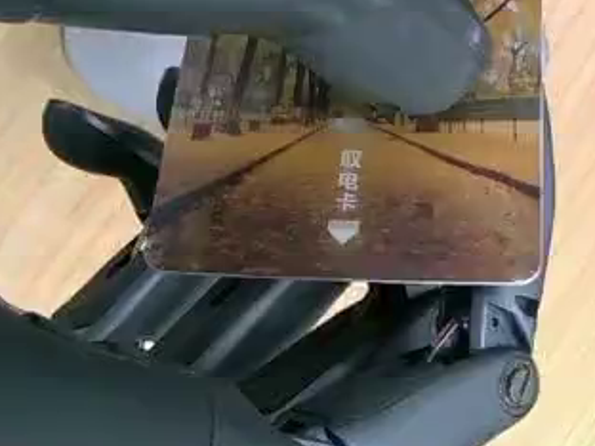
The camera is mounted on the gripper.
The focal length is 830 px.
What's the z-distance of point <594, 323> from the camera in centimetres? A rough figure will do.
33 centimetres
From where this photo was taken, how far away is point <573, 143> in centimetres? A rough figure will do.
30 centimetres
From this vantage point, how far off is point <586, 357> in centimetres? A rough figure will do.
33 centimetres
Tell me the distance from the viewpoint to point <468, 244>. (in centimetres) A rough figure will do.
12 centimetres
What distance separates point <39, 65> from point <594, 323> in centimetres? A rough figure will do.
23 centimetres
